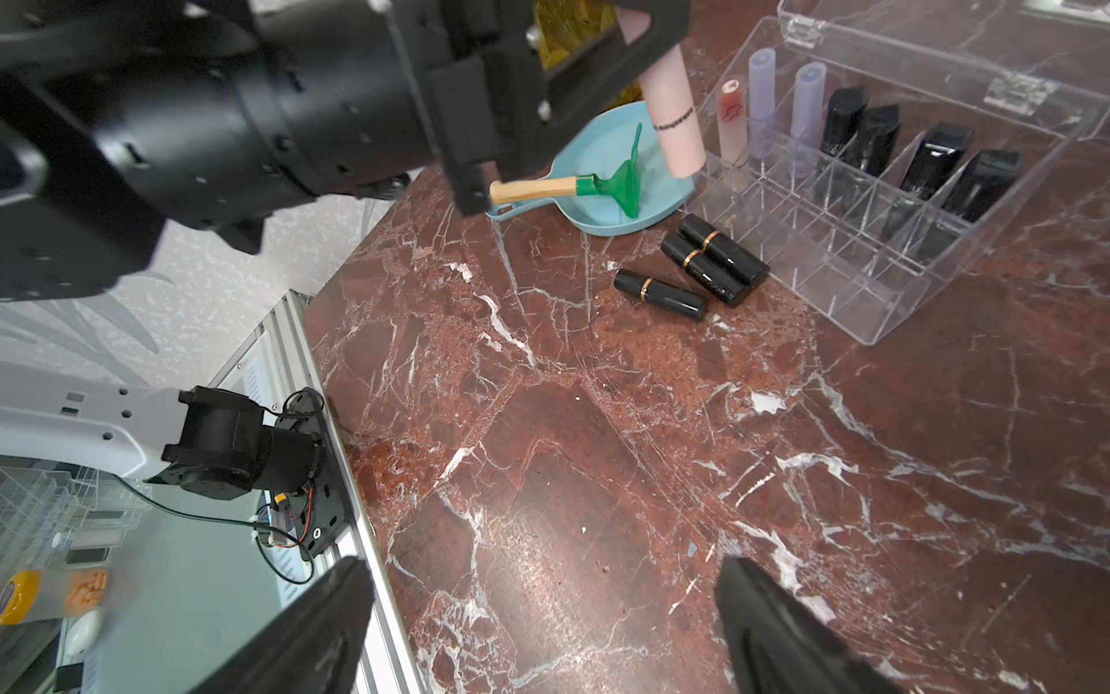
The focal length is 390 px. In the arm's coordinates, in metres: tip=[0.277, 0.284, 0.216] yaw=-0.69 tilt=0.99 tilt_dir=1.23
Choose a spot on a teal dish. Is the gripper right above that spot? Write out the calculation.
Teal dish: at (606, 221)
Going straight down, the gripper lands at: (684, 558)
Gap right in the image ≈ -0.036 m
Gap up in the image ≈ 0.280 m
Image right, in the arm's axes = (cos(yaw), sin(yaw)) = (cos(-0.69), sin(-0.69)) = (0.771, -0.637)
Image up, in the arm's axes = (-sin(yaw), cos(yaw)) = (0.637, 0.771)
Move = gap right × image right + gap up × image up = -0.036 × (0.771, -0.637) + 0.280 × (0.637, 0.771) = (0.151, 0.239) m
Target = tip + move = (0.277, 0.284) + (0.151, 0.239) = (0.428, 0.523) m
Length of the move = √(0.151² + 0.239²) = 0.283 m
Lined up (within 0.02 m)? 0.283 ≥ 0.02, so no
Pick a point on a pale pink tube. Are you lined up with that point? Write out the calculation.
Pale pink tube: at (675, 120)
Going straight down, the gripper lands at: (684, 558)
Gap right in the image ≈ 0.046 m, ignoring height (the point only appears left of the landing spot because of the viewpoint)
Gap up in the image ≈ 0.172 m
Image right, in the arm's axes = (cos(yaw), sin(yaw)) = (cos(-0.69), sin(-0.69)) = (0.771, -0.637)
Image up, in the arm's axes = (-sin(yaw), cos(yaw)) = (0.637, 0.771)
Move = gap right × image right + gap up × image up = 0.046 × (0.771, -0.637) + 0.172 × (0.637, 0.771) = (0.145, 0.103) m
Target = tip + move = (0.277, 0.284) + (0.145, 0.103) = (0.422, 0.387) m
Length of the move = √(0.145² + 0.103²) = 0.178 m
Lined up (within 0.02 m)? 0.178 ≥ 0.02, so no
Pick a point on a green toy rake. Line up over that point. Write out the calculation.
Green toy rake: at (603, 183)
Going straight down, the gripper lands at: (684, 558)
Gap right in the image ≈ -0.032 m
Gap up in the image ≈ 0.313 m
Image right, in the arm's axes = (cos(yaw), sin(yaw)) = (cos(-0.69), sin(-0.69)) = (0.771, -0.637)
Image up, in the arm's axes = (-sin(yaw), cos(yaw)) = (0.637, 0.771)
Move = gap right × image right + gap up × image up = -0.032 × (0.771, -0.637) + 0.313 × (0.637, 0.771) = (0.175, 0.262) m
Target = tip + move = (0.277, 0.284) + (0.175, 0.262) = (0.452, 0.546) m
Length of the move = √(0.175² + 0.262²) = 0.315 m
Lined up before the move (within 0.02 m)? 0.315 ≥ 0.02, so no
